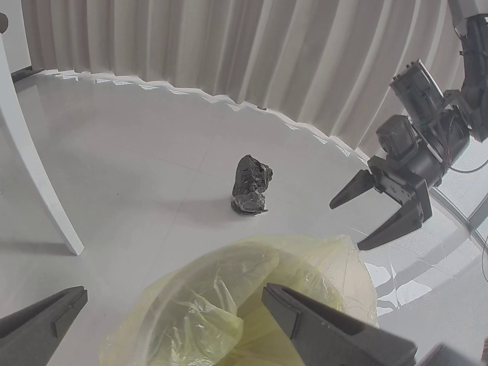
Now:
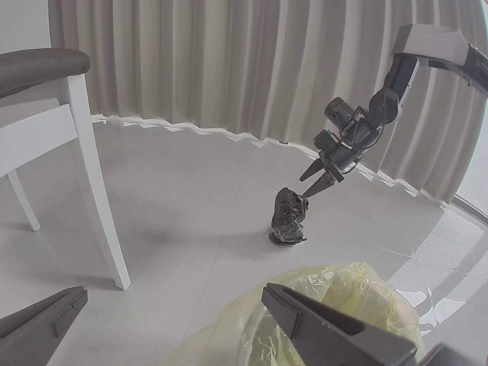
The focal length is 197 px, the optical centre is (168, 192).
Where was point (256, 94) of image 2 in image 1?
[237, 55]
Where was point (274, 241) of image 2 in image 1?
[236, 210]
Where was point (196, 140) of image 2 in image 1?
[169, 100]
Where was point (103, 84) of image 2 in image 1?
[74, 39]
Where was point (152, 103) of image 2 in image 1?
[125, 60]
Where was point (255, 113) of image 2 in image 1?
[234, 76]
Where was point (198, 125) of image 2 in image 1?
[173, 84]
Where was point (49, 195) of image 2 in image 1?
[11, 159]
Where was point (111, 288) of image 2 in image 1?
[65, 253]
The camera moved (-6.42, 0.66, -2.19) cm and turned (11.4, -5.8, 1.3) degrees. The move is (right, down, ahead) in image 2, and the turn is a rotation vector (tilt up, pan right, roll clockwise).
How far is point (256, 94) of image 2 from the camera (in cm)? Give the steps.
Match in image 1: (237, 55)
Lens distortion: too large to triangulate
Depth: about 111.6 cm
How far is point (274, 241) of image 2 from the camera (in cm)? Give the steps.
Match in image 1: (236, 210)
Lens distortion: too large to triangulate
Depth: about 54.1 cm
